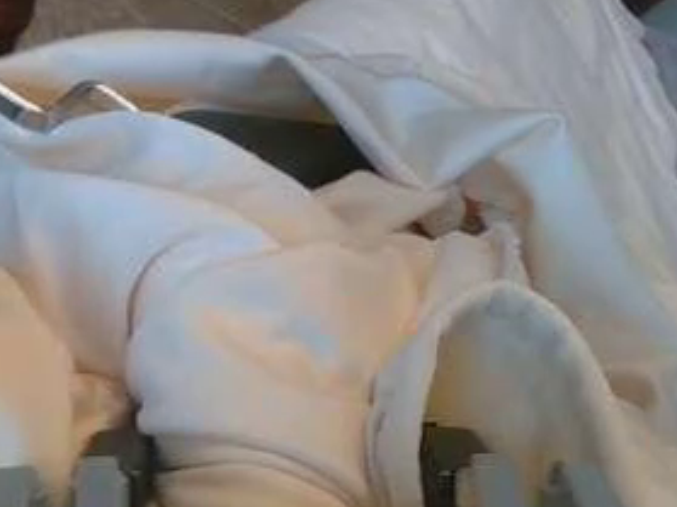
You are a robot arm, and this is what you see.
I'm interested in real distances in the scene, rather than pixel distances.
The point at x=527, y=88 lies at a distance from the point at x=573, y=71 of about 208 mm.
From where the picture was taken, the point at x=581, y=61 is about 884 mm away.
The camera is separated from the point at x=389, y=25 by 532 mm.
